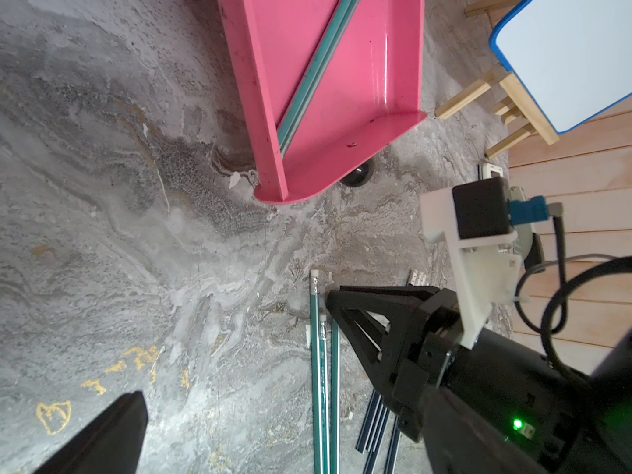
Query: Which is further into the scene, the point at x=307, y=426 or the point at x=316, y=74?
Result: point at x=307, y=426
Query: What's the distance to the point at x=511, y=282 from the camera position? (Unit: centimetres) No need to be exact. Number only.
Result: 18
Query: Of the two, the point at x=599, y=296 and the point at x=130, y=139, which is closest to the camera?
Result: point at x=130, y=139
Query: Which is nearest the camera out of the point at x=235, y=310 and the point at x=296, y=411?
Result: point at x=235, y=310
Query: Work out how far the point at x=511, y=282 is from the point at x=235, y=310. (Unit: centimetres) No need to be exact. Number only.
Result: 17
